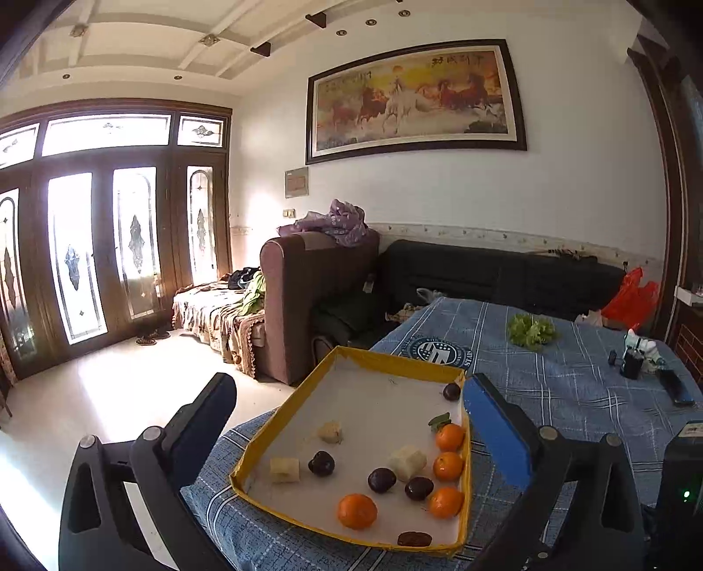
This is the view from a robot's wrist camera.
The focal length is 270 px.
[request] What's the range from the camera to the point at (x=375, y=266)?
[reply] Around 193.6 centimeters.
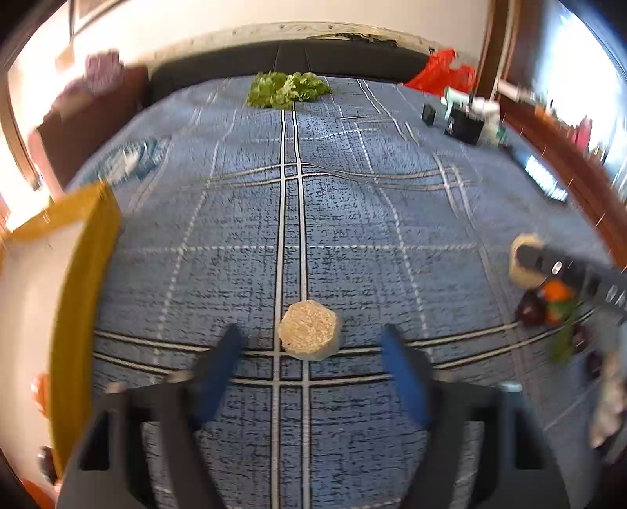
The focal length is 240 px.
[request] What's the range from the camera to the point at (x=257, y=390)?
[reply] Around 10.4 centimeters.
